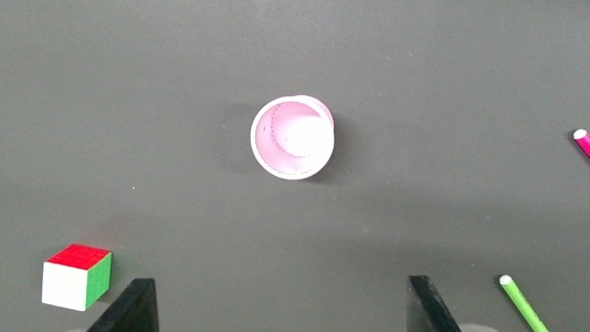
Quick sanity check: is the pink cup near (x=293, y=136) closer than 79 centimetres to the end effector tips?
Yes
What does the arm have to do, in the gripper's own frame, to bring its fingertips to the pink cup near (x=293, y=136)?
Left: 1.2 centimetres, up: 3.7 centimetres, forward: 38.3 centimetres
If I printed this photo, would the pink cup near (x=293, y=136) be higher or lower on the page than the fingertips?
Higher
